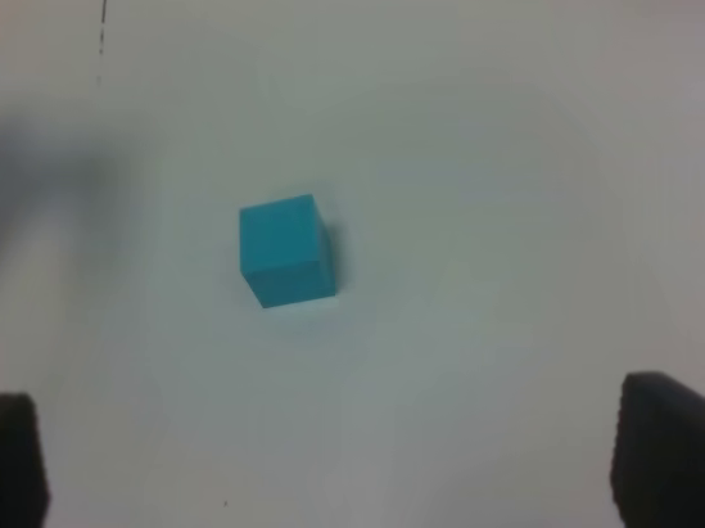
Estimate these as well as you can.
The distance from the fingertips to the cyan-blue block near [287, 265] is 24.3 cm.
